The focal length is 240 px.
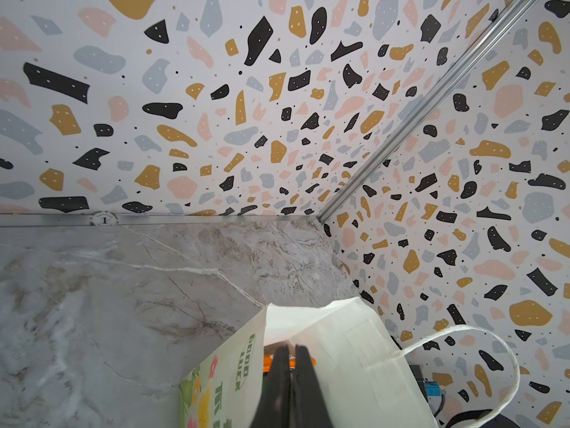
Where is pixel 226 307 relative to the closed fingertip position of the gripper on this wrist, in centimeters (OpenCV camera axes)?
(-11.2, 10.9, 35.5)

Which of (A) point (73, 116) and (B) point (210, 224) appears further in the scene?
(B) point (210, 224)

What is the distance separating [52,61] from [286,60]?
0.285 metres

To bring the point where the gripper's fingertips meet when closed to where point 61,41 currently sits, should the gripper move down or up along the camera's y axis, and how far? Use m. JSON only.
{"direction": "up", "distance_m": 0.223}

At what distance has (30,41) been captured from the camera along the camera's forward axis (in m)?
0.260

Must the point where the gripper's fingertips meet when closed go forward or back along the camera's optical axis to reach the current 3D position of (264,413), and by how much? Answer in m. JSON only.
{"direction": "back", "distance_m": 0.029}

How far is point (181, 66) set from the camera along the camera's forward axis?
0.333 meters

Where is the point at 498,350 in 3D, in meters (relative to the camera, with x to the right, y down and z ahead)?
(0.501, 0.297, 0.522)

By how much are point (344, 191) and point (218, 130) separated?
1.585ft

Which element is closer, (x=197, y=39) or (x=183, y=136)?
(x=197, y=39)

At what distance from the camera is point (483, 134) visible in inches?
21.79

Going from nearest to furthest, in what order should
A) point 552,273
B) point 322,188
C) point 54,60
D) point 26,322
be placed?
point 54,60 → point 26,322 → point 552,273 → point 322,188

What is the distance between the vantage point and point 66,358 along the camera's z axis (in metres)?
0.296

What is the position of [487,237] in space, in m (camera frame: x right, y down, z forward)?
(0.485, 0.052, 0.546)

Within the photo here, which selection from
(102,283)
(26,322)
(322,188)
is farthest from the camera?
(322,188)

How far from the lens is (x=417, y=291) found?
2.119ft

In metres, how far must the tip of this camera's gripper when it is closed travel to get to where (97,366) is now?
0.347

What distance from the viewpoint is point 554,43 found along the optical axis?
47.3 cm

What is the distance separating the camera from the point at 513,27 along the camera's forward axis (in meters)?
0.511

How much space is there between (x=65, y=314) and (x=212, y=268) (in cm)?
21.7

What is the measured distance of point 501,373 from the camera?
0.517 metres

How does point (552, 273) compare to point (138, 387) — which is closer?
point (138, 387)

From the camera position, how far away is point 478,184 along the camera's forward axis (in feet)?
1.838

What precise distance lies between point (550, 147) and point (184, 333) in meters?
0.783

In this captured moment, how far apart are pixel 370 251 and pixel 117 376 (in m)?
0.662

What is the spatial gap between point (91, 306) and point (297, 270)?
40.7cm

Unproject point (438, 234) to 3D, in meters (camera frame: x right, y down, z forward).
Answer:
(0.411, 0.051, 0.617)
